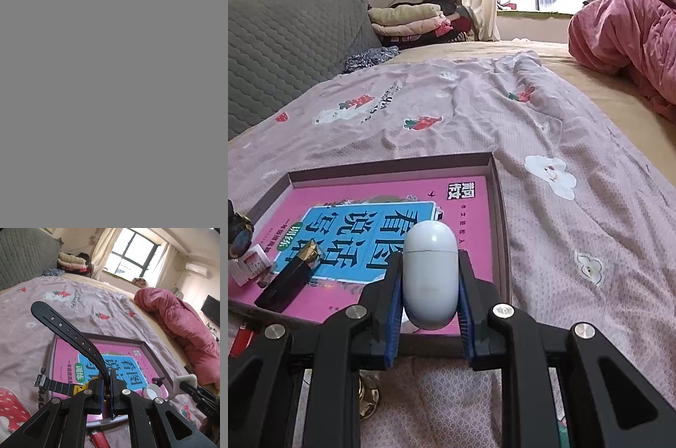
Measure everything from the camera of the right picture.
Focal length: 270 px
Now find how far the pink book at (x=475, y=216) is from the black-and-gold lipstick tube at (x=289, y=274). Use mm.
189 mm.
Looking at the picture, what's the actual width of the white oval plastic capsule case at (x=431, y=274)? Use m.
0.020 m.
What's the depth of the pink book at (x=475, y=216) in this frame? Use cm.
27.0 cm.
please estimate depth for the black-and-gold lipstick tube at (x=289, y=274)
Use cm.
21.1 cm.
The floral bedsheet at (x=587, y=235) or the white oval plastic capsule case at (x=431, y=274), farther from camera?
The floral bedsheet.
